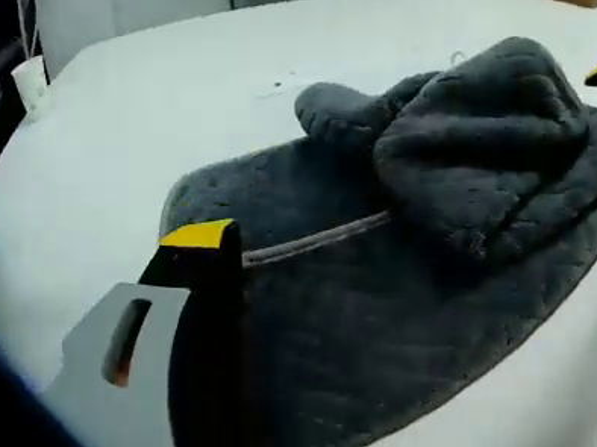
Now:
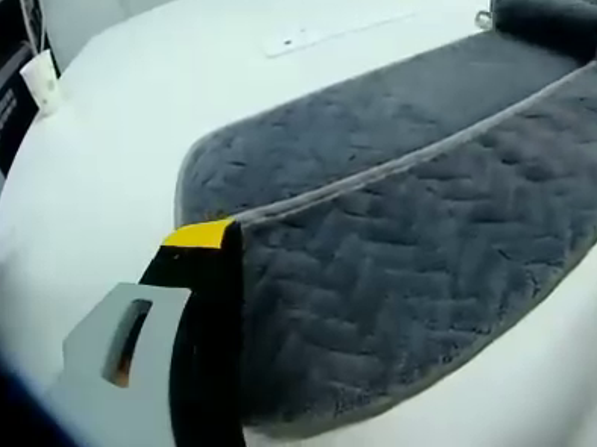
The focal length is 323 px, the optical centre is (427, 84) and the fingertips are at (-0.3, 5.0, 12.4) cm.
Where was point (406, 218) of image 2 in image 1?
[387, 271]
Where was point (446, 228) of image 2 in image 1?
[424, 280]
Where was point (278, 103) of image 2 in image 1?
[264, 147]
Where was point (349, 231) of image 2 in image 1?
[331, 280]
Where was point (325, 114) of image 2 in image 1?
[309, 162]
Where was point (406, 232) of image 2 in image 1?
[386, 283]
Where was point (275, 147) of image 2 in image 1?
[259, 192]
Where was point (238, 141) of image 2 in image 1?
[224, 182]
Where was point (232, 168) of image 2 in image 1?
[218, 209]
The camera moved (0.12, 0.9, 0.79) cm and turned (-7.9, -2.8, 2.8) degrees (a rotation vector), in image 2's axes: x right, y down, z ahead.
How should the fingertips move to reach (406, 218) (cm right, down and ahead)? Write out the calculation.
In image 1: (387, 271)
Lens distortion: too large to triangulate
Depth ~ 15.3 cm
Right of the camera ~ -1.0 cm
Down from the camera ~ 6.8 cm
Offset = (right, down, depth) - fingertips = (-1.0, 6.8, 15.3) - (-0.3, 5.0, 12.4) = (-0.7, 1.8, 2.9) cm
If I closed now, would that point be between the fingertips? no
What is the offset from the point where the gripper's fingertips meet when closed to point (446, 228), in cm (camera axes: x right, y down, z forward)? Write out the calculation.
In image 1: (424, 280)
Lens distortion: too large to triangulate
Depth ~ 14.8 cm
Right of the camera ~ 0.9 cm
Down from the camera ~ 7.1 cm
Offset = (right, down, depth) - fingertips = (0.9, 7.1, 14.8) - (-0.3, 5.0, 12.4) = (1.2, 2.1, 2.4) cm
If I closed now, would that point be between the fingertips? no
